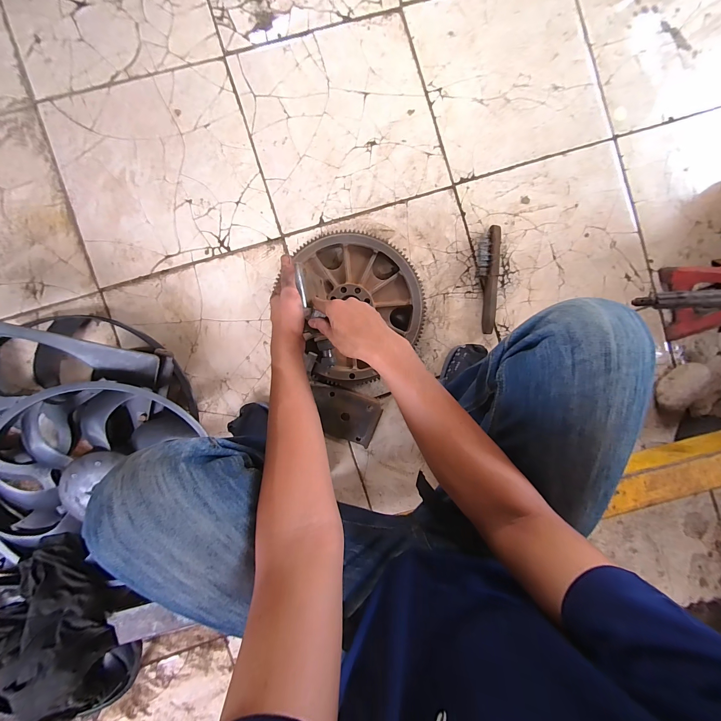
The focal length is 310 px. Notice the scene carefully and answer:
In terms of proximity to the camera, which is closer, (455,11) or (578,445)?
(578,445)

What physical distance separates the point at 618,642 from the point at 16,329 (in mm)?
850

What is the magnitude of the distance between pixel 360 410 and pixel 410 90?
0.715 metres

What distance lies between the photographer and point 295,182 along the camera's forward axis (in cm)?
67.1

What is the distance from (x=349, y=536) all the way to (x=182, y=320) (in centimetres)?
56.4

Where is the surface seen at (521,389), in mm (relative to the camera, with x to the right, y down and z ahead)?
(162, 30, 308)

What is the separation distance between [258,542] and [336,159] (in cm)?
72.7

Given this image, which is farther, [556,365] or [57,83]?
[57,83]

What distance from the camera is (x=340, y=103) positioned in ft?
2.194

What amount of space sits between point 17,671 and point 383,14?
142.2 centimetres

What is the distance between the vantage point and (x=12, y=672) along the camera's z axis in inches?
19.87

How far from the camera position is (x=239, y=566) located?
254mm

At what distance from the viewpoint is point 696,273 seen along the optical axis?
0.666 meters

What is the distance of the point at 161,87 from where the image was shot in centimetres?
64.1

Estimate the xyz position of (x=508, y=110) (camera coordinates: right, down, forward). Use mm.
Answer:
(333, -562, 688)

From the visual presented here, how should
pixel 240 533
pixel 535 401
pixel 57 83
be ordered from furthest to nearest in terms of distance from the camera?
pixel 57 83
pixel 535 401
pixel 240 533

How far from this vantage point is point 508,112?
0.686 m

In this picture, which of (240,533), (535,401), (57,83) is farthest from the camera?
(57,83)

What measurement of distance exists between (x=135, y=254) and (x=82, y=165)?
0.684 feet

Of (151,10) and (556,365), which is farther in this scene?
(151,10)

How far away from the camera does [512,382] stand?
31.9 centimetres

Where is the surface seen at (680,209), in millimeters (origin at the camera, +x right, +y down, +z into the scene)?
(763, -361, 728)

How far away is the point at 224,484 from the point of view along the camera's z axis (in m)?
0.269
